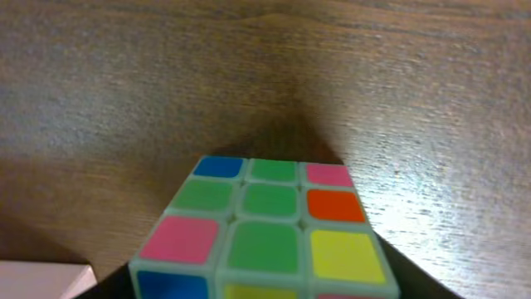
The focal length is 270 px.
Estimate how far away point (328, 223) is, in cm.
7.3
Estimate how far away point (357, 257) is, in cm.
6.4
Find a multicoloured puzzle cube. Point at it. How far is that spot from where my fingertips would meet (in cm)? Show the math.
Where the fingertips would meet: pixel (262, 247), depth: about 9.5 cm
Multicoloured puzzle cube: pixel (262, 235), depth: about 6.7 cm
Ahead = object depth - fingertip depth = 6.7 - 9.5 = -2.8 cm
Right of the fingertips: about 0.0 cm
Down from the fingertips: about -1.3 cm
Total distance = sqrt(ahead^2 + right^2 + down^2) = sqrt((-2.8)^2 + 0.0^2 + (-1.3)^2) = 3.1 cm
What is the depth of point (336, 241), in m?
0.07
